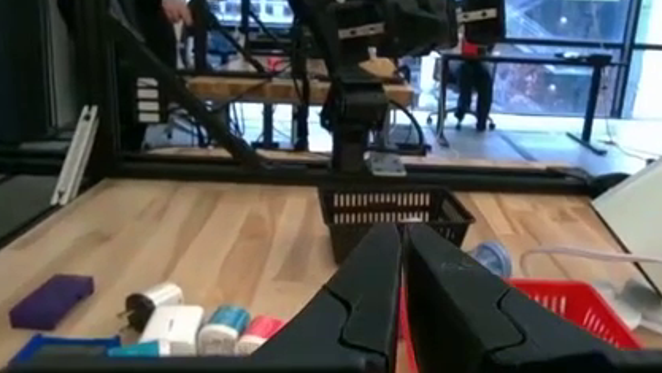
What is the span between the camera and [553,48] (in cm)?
396.0

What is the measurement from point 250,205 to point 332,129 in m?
0.165

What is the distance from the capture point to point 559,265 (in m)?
0.545

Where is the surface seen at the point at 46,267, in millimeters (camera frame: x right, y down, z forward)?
(-275, 78, 519)

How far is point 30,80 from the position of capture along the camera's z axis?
343.7cm

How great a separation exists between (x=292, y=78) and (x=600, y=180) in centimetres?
116.2

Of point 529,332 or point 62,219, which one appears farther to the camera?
point 62,219

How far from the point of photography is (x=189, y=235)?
0.598m

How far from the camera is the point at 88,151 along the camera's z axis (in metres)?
0.734

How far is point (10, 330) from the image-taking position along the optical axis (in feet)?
1.387

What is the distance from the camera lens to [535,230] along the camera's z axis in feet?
2.076

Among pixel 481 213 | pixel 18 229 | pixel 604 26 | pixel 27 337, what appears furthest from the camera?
pixel 604 26

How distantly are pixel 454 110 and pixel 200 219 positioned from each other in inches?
134.87

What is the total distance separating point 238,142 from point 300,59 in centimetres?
103.9

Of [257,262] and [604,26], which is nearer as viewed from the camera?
[257,262]

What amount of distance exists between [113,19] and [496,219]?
1.904ft

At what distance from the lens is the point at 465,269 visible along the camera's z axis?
3.22 inches

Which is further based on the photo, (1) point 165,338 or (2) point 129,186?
(2) point 129,186

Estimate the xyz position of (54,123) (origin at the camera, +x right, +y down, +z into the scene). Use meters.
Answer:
(-1.877, -0.436, 3.594)

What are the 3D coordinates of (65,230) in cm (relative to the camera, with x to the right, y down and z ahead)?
(-30.0, 5.0, 60.4)

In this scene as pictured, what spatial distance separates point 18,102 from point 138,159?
3.161 metres

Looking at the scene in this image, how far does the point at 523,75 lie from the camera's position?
4.000 meters

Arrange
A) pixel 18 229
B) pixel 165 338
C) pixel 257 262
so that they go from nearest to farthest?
pixel 165 338, pixel 257 262, pixel 18 229
